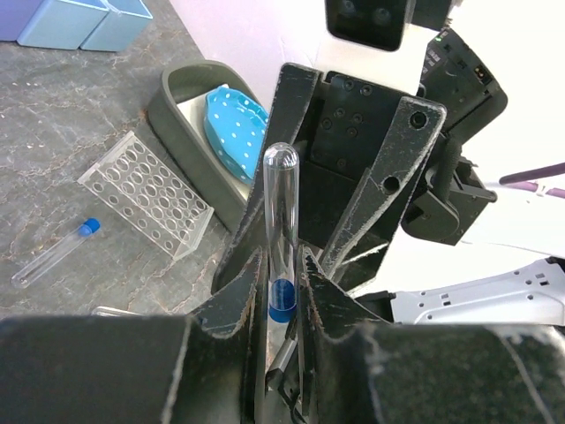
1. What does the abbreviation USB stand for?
Universal Serial Bus
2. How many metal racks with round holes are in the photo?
There is one metal rack with round holes.
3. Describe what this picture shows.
A black robotic gripper holds a clear tube with a blue cap above a gray surface, where another capped tube, a metal rack with holes, a gray tray holding a blue dotted item and some blue bins can be seen.
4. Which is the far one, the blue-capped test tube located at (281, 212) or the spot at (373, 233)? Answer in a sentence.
Depth comparison of the blue-capped test tube located at (281, 212) and the spot at (373, 233): the farther is the spot at (373, 233).
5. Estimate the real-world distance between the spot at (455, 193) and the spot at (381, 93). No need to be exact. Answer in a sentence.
The spot at (381, 93) lies at a distance from the spot at (455, 193) of about 5in.
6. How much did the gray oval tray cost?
The photo can't show how much the gray oval tray cost.
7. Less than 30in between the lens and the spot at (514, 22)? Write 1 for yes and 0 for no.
1
